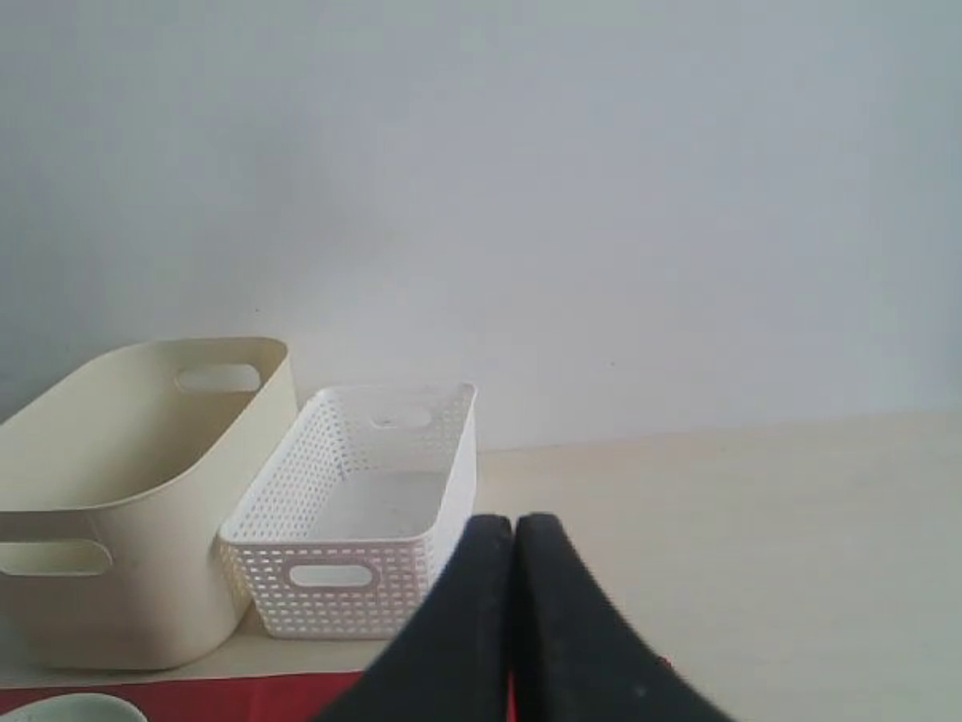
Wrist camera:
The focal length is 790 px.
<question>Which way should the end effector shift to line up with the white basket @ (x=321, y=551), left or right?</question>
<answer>left</answer>
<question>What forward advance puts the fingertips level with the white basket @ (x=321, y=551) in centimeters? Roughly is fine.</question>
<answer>32</answer>
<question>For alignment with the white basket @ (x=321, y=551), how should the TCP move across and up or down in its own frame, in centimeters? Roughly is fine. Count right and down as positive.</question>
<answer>(-11, 22)</answer>
